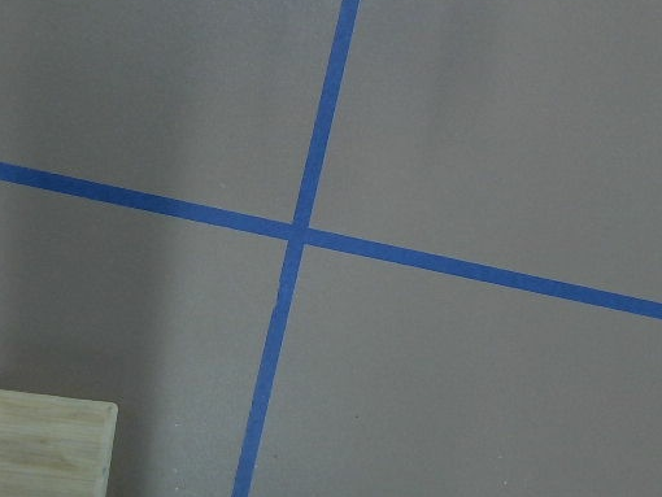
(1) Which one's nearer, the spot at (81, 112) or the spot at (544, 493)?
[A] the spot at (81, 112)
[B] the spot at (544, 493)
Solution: [A] the spot at (81, 112)
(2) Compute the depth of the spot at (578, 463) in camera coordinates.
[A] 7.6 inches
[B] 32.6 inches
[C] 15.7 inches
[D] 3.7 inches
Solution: [C] 15.7 inches
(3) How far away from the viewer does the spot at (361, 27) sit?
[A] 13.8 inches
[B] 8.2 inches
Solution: [A] 13.8 inches
